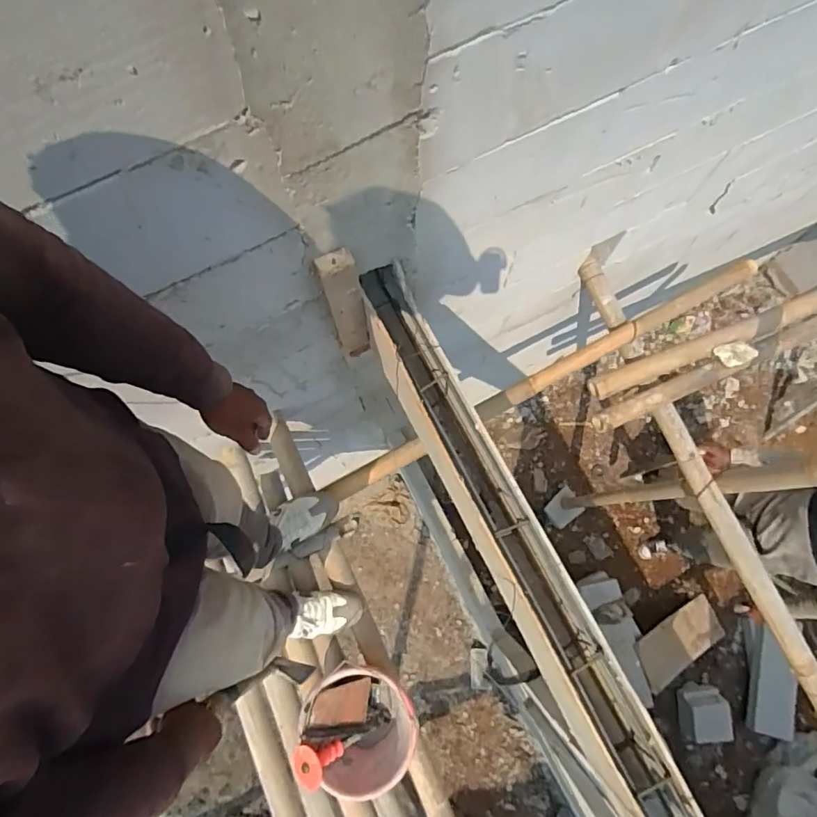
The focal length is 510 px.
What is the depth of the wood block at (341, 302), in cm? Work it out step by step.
Edges: (330, 252), (364, 352)
Actual size ≈ 20.6 cm
Apparent size = √((364 − 330)² + (352 − 252)²) = 106 px
Depth = focal length × actual size / apparent size = 510 × 20.6 / 106 = 99.1 cm
